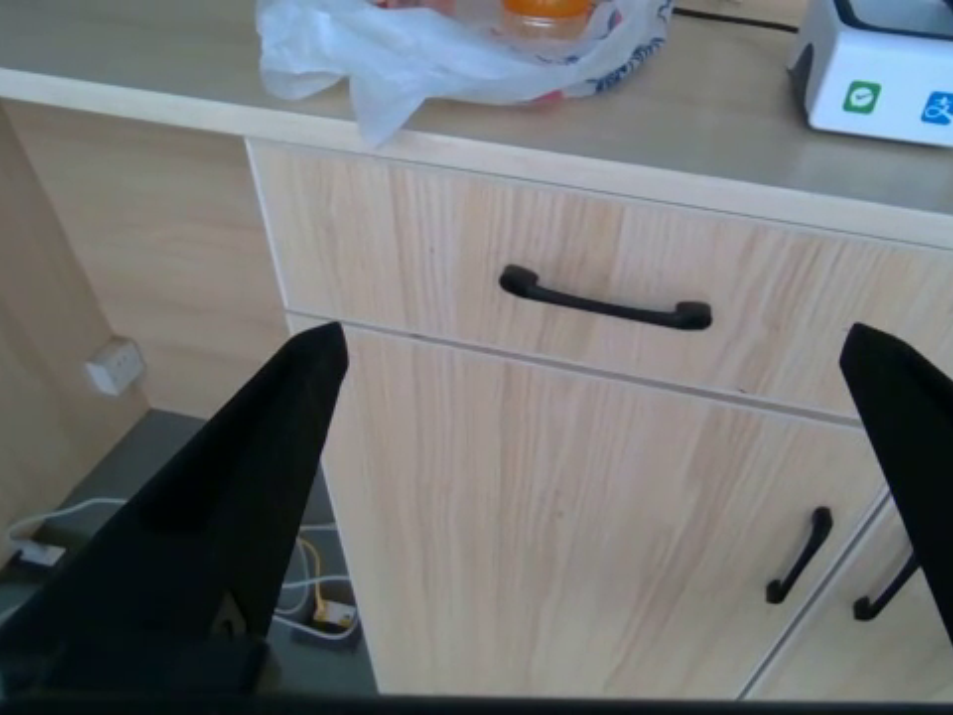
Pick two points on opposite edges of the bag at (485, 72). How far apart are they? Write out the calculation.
Actual size ~ 22.8 cm
Endpoints: (261, 72), (630, 72)
Apparent size = 630 - 261 = 369 px
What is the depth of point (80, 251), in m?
1.19
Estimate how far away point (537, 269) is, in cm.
41.4
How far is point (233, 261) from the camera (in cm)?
113.1
